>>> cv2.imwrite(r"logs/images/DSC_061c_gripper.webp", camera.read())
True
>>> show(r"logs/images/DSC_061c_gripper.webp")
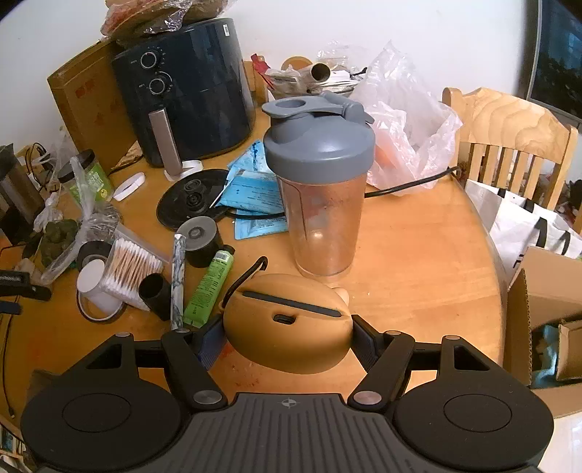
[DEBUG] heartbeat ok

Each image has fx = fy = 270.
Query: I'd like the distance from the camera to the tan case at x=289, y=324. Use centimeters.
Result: 10.6
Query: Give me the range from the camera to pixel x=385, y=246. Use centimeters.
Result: 32.6
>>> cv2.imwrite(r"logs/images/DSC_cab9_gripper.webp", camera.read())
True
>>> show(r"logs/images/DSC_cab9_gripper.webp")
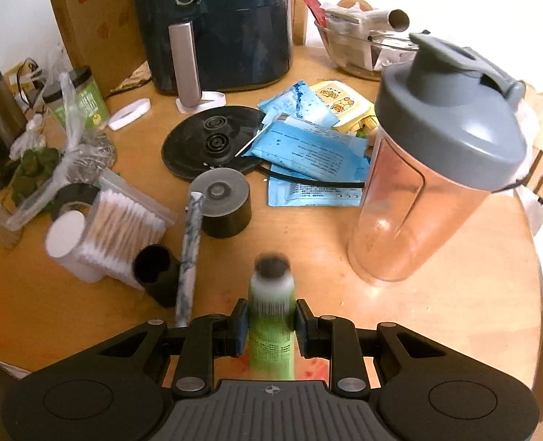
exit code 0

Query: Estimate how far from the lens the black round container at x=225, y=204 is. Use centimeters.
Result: 23.4
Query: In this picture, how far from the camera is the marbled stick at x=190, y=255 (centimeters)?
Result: 19.8
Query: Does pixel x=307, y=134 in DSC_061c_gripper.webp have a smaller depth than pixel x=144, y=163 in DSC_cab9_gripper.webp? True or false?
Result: True
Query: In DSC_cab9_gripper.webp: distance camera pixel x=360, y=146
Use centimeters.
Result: 29.2
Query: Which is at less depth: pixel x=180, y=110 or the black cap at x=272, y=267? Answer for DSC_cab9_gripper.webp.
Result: black cap at x=272, y=267
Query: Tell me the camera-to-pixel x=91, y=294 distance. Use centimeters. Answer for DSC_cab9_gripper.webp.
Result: 21.9
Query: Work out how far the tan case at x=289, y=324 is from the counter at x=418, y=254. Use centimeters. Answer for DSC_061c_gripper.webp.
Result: 26.3
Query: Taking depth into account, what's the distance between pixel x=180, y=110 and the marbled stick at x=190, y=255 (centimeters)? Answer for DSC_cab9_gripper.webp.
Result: 28.2
